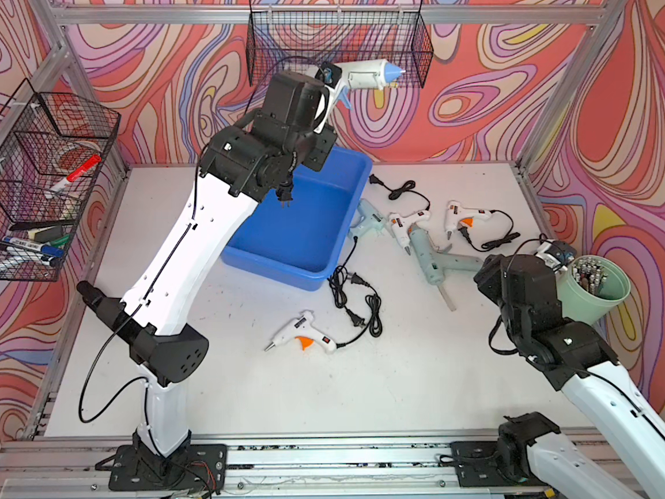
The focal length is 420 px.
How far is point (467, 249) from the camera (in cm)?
104.6
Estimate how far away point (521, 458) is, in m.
0.656
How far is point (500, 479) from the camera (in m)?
0.732
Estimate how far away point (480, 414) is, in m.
0.817
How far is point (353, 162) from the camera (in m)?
1.081
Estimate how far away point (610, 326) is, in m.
0.933
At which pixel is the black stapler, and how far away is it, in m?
(89, 294), 0.926 m
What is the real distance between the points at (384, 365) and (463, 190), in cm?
56.7
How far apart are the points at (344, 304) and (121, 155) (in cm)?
76.5
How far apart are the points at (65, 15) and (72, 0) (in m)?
0.036
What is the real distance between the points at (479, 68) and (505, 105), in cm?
15.7
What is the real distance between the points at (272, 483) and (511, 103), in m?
1.041
